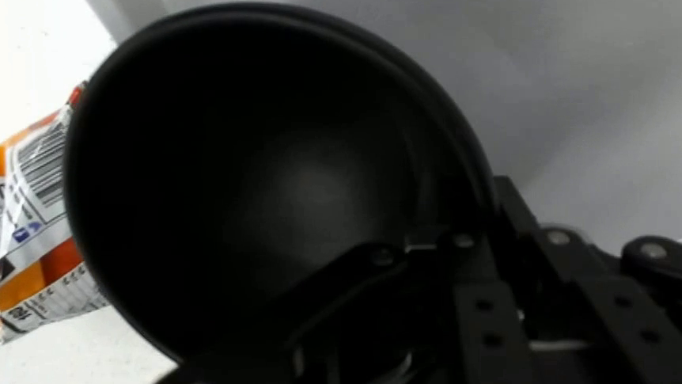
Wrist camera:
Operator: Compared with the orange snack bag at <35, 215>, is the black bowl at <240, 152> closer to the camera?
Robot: yes
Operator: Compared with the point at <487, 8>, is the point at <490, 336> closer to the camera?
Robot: yes
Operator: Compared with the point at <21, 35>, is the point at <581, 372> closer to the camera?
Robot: yes
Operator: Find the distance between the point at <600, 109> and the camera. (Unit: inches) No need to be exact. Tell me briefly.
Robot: It's about 9 inches away.
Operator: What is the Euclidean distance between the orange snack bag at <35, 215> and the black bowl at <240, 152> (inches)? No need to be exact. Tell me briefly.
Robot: 4 inches or so.
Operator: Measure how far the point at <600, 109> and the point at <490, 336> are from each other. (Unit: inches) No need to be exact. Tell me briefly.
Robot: Somewhere around 7 inches.
